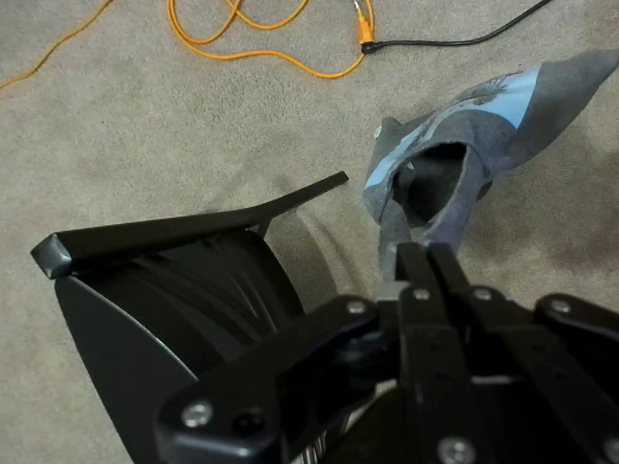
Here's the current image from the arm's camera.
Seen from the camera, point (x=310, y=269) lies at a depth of 125.4 centimeters.
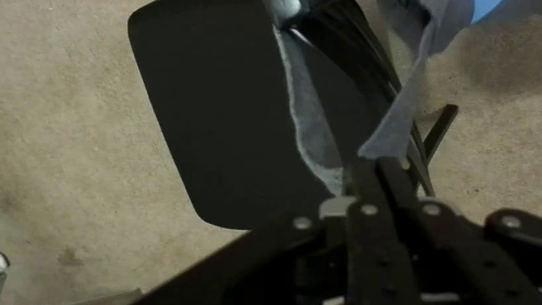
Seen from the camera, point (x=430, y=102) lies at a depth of 117.5 centimeters.
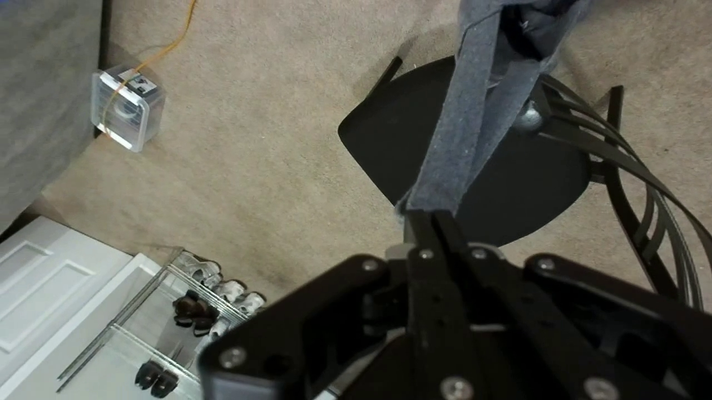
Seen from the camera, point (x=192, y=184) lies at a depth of 200.9 centimeters.
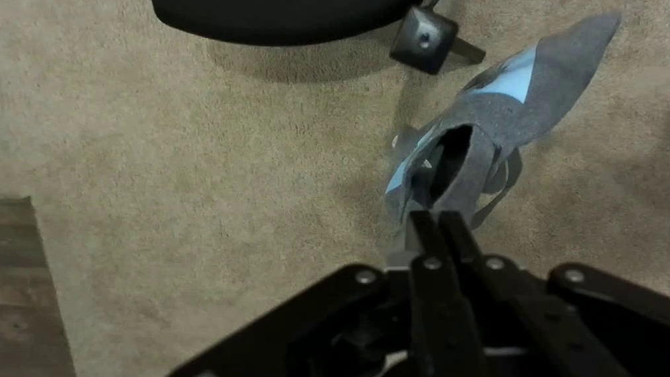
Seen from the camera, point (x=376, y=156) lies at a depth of 119.4 centimeters.
